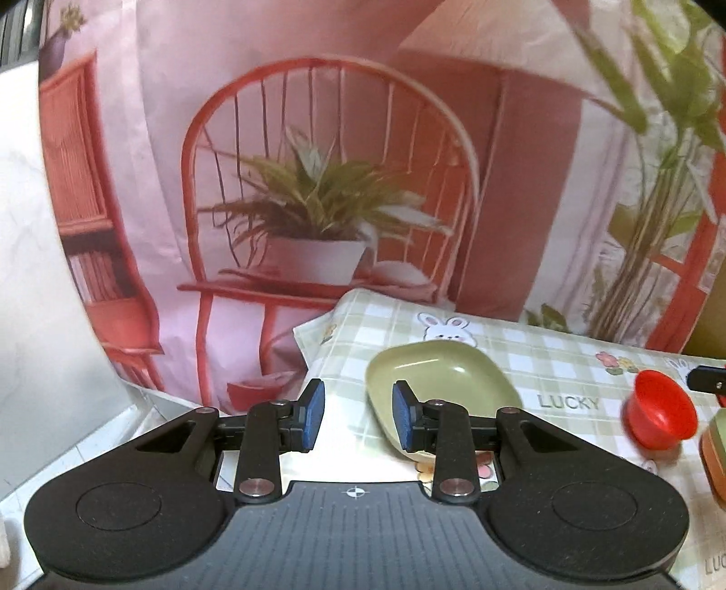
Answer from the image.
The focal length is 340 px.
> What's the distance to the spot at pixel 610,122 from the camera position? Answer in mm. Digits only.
293
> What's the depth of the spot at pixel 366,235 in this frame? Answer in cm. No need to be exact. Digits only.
47
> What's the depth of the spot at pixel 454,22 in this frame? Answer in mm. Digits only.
266
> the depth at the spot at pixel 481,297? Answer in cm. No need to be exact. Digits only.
52
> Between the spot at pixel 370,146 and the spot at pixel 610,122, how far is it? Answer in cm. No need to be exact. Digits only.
32
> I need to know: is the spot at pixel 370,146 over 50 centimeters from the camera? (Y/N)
N
